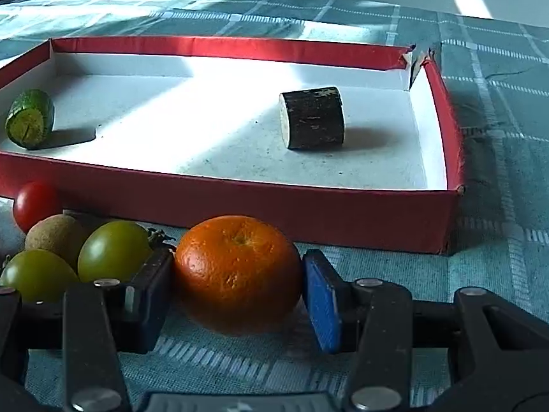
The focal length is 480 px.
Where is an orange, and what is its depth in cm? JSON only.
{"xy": [238, 273], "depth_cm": 12.5}
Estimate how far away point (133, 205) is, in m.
0.220
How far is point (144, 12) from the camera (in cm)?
58.2
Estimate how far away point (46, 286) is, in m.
0.157
